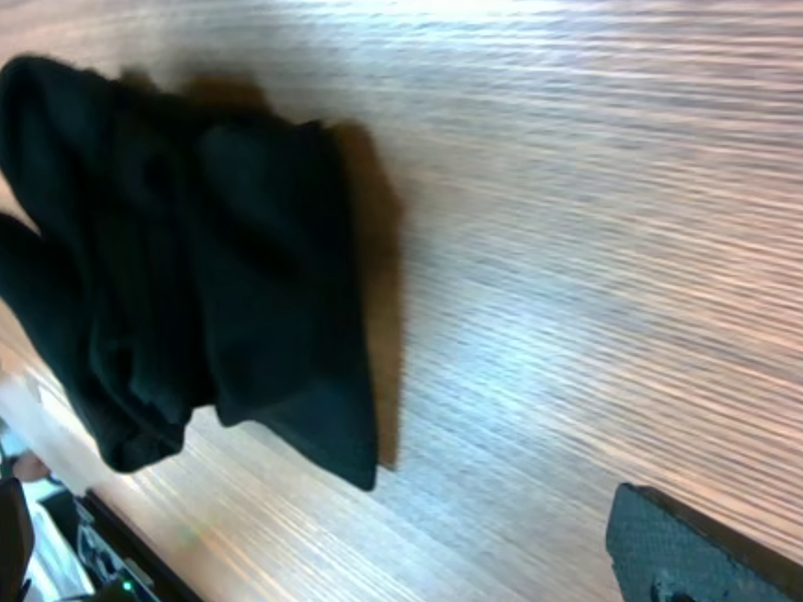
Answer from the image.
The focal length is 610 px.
Query: Is the garment at (179, 283) positioned less than 400 mm from the arm's fingertips? Answer yes or no.
Result: Yes
